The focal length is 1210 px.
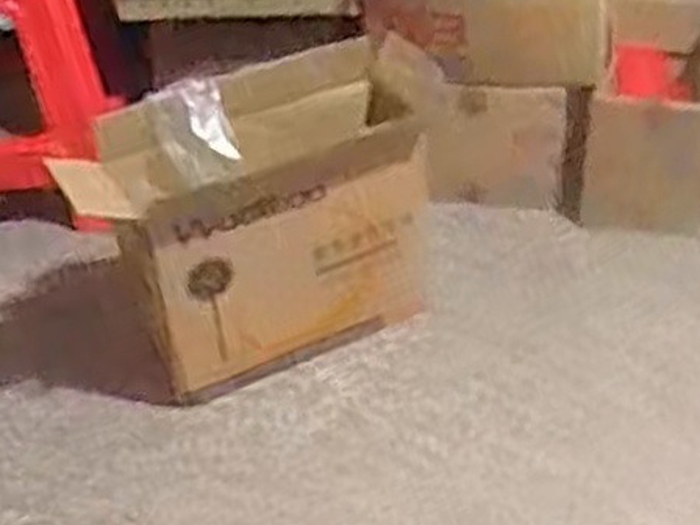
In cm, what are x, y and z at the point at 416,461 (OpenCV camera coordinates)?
(9.0, 27.2, 164.0)

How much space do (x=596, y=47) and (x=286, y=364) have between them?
66.9 centimetres

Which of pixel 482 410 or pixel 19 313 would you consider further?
pixel 19 313

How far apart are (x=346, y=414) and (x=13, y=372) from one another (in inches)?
19.86

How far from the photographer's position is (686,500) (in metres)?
1.530

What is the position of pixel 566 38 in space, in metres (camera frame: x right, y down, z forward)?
(0.327, -0.339, 1.828)

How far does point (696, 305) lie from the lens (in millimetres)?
1797

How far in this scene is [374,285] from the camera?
178.9 centimetres

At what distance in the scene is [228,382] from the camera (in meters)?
1.763

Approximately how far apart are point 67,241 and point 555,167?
2.615 feet

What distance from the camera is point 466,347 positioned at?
179.8 centimetres

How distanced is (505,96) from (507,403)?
50.5 cm

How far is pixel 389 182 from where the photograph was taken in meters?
1.678

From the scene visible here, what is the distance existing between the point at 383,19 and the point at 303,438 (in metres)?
0.614

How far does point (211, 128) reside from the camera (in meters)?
1.638

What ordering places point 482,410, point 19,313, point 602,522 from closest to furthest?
point 602,522
point 482,410
point 19,313

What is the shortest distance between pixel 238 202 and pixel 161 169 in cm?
10.9

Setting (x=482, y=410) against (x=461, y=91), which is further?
(x=461, y=91)

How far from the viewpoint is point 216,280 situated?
65.82 inches

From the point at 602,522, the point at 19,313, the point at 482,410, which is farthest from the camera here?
the point at 19,313

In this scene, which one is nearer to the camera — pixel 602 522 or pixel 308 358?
pixel 602 522

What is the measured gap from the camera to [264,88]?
1709 millimetres

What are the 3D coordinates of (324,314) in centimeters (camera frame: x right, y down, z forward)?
(-3.7, 7.7, 178.7)
